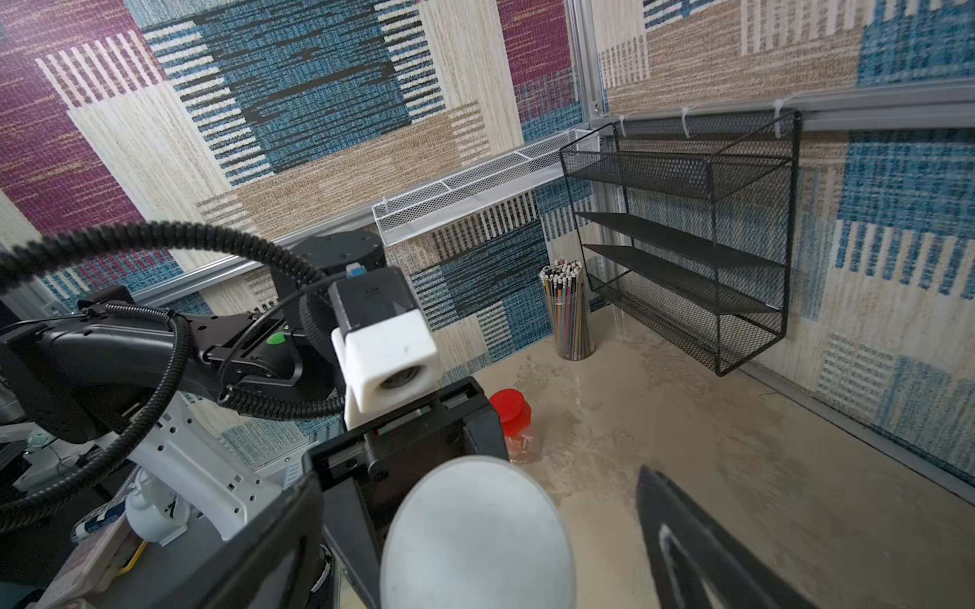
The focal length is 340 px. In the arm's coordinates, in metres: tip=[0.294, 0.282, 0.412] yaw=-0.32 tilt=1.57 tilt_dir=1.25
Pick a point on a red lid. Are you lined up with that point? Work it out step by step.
Red lid: at (511, 409)
Spot straight below the gripper: (492, 518)
Gap right in the picture ≈ -0.039 m (measured parallel to the ground, though from here the point appears right of the landing spot)
Gap up in the picture ≈ 0.341 m
Picture right, in the arm's axes = (cos(yaw), sin(yaw)) = (cos(-0.32), sin(-0.32)) = (0.949, -0.315)
Picture up, in the arm's axes = (-sin(yaw), cos(yaw)) = (0.315, 0.949)
Move = gap right × picture right + gap up × picture up = -0.039 × (0.949, -0.315) + 0.341 × (0.315, 0.949) = (0.070, 0.336) m
New position = tip + move = (0.294, 0.282) + (0.070, 0.336) = (0.364, 0.618) m
Length of the move = √(0.070² + 0.336²) = 0.343 m
Lined up (within 0.02 m)? 0.343 ≥ 0.02, so no
